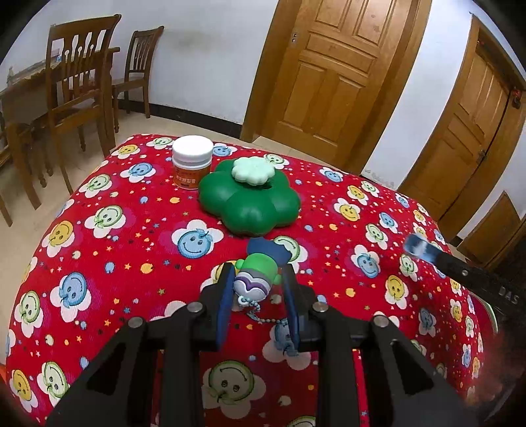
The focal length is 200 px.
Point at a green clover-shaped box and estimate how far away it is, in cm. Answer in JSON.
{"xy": [249, 209], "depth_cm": 16.0}
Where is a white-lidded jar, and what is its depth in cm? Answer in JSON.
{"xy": [190, 150], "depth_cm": 16.7}
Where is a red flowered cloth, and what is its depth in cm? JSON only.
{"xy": [108, 263], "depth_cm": 11.4}
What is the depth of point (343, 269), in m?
0.163
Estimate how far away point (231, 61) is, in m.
1.131
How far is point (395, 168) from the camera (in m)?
1.260
